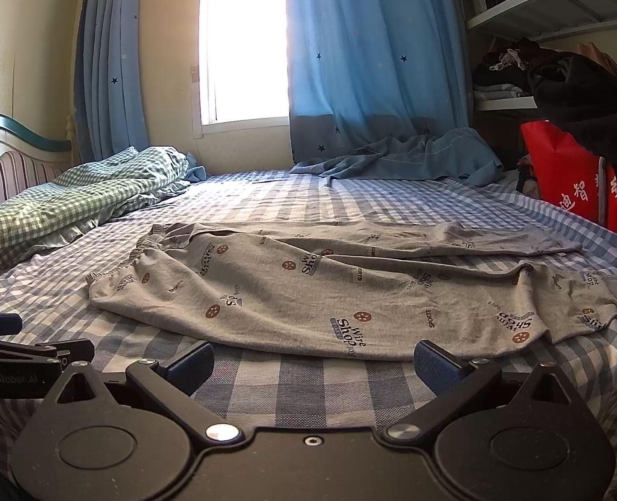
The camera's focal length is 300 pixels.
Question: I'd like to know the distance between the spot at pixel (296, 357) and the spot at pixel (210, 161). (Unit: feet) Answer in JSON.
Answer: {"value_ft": 5.0}

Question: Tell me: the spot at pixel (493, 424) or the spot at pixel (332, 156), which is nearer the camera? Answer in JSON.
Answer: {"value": "spot at pixel (493, 424)"}

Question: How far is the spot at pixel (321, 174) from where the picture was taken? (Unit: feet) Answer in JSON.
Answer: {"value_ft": 4.1}

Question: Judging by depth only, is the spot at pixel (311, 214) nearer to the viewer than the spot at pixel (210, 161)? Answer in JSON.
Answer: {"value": true}

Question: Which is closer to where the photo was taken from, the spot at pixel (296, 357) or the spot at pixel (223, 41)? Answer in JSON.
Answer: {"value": "spot at pixel (296, 357)"}

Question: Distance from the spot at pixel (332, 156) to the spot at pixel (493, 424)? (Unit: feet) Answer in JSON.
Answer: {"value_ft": 5.2}

